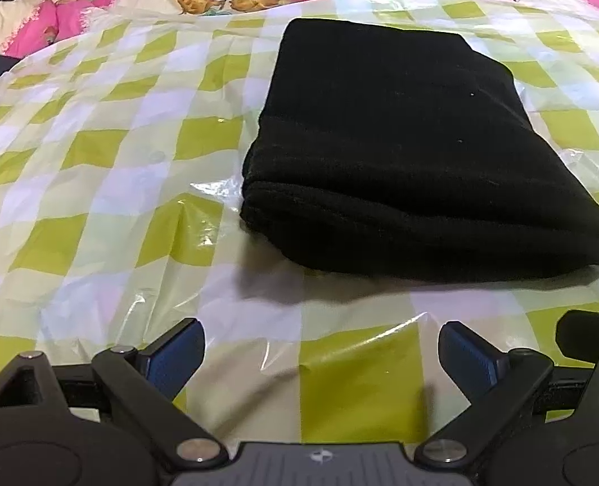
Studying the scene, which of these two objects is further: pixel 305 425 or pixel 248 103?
pixel 248 103

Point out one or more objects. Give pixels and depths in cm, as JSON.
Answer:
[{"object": "green checked plastic sheet", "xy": [53, 198], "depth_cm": 29.0}, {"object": "black pants", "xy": [408, 159], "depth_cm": 20.1}]

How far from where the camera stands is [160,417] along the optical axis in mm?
71

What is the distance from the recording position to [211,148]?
0.307 metres

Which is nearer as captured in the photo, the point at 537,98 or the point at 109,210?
the point at 109,210

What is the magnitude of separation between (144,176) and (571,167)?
0.325 m

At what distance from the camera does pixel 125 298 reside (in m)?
0.215

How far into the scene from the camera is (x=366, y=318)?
18.9 centimetres

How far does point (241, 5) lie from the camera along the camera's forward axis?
24.69 inches

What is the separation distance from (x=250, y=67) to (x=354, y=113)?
199mm

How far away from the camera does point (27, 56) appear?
0.592m

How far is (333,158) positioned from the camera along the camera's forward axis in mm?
199

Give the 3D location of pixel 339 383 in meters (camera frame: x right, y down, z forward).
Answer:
(0.016, 0.059, 0.169)

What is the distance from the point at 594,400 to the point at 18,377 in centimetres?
12.5

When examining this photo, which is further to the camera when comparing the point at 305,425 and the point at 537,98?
the point at 537,98

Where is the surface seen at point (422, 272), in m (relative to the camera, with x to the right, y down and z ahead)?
(0.060, 0.015, 0.201)

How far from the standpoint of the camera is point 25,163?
1.087ft

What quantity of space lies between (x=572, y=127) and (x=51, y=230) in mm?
432
